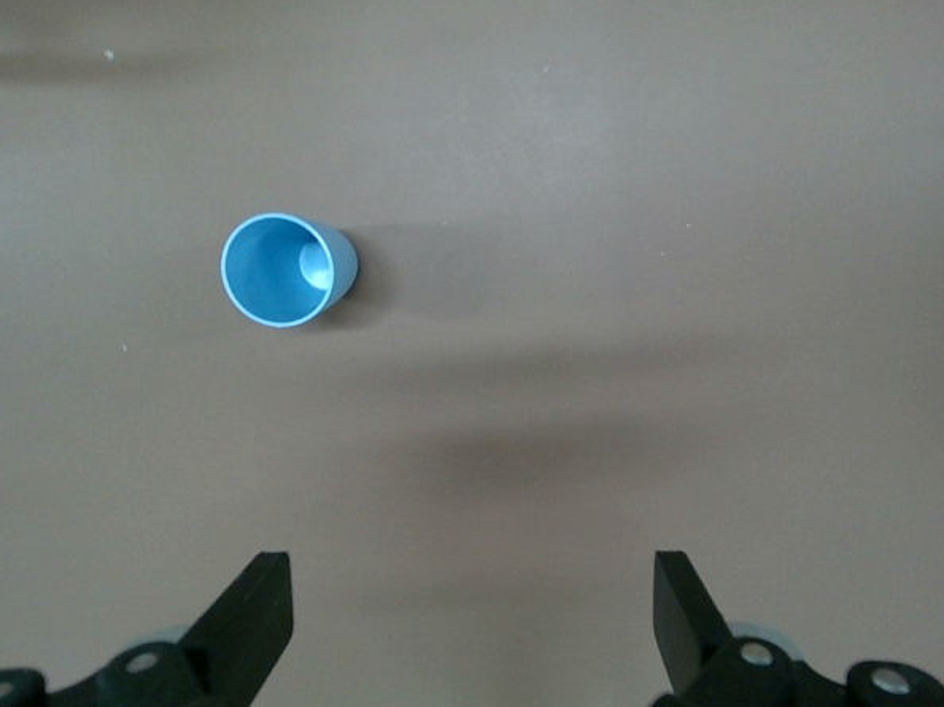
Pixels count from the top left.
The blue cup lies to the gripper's left.
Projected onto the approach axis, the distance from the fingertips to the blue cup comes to 34.6 centimeters.
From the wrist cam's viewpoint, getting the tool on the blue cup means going up.
